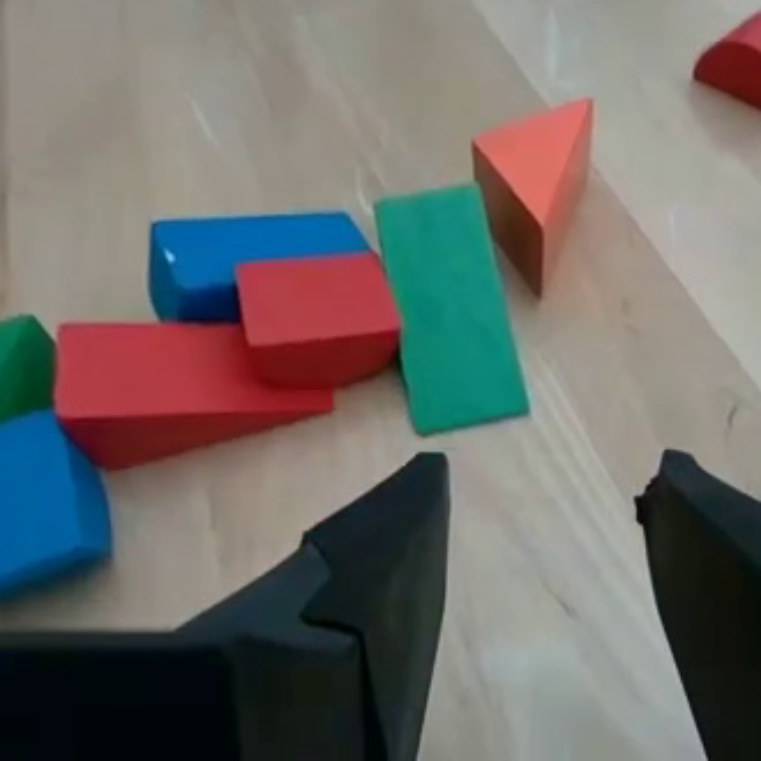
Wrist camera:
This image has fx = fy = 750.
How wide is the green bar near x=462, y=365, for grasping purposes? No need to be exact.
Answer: approximately 1 in
